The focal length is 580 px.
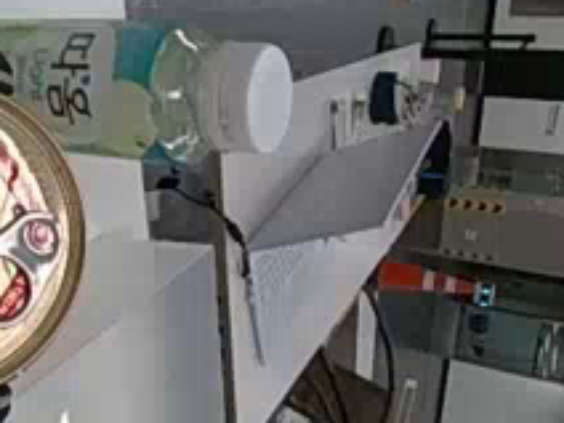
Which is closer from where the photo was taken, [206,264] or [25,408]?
[25,408]

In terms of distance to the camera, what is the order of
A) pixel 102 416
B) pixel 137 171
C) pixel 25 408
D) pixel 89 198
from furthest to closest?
pixel 137 171 → pixel 89 198 → pixel 102 416 → pixel 25 408

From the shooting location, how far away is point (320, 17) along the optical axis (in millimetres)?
3099

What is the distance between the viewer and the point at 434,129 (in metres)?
0.967

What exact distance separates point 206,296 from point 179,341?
1.47 inches

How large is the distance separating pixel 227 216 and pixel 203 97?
62.0 centimetres

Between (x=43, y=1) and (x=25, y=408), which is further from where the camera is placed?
(x=43, y=1)

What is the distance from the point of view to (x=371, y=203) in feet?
2.653

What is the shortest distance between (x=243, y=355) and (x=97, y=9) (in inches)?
24.81

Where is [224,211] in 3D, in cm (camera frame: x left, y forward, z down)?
(8.1, 81.2, 0.1)

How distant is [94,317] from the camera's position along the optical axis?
0.990ft

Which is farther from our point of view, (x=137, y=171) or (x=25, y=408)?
(x=137, y=171)

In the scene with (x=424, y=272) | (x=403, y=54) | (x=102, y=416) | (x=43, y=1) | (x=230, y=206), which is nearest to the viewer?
(x=102, y=416)

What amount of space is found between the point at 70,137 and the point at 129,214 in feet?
0.709

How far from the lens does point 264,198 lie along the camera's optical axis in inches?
36.18

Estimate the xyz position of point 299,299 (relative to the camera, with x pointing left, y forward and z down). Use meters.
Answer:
(-0.032, 1.082, 0.167)

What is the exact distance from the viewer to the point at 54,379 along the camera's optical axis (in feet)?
0.858

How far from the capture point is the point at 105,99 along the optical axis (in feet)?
0.685

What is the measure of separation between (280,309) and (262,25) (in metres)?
1.846

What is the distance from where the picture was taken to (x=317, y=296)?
1179 mm

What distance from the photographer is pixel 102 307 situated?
312mm

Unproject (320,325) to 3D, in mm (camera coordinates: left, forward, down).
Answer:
(-82, 1230, 247)

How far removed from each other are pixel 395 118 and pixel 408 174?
56.7cm
